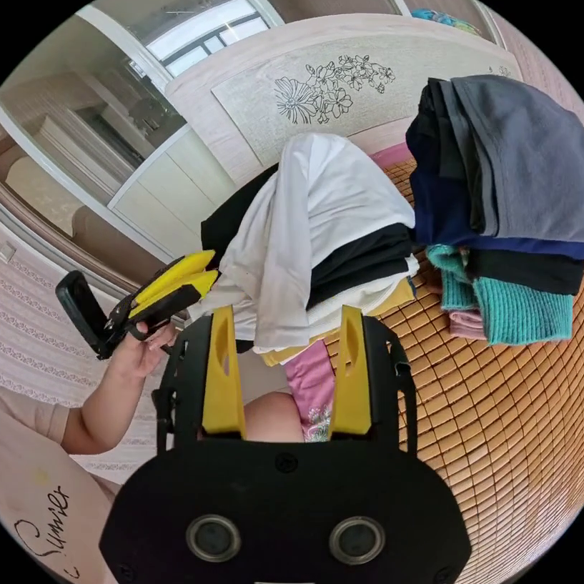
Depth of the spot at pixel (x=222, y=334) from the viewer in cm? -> 9.2
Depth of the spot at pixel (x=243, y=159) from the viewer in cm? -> 45.6
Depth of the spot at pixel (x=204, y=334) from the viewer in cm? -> 8.7
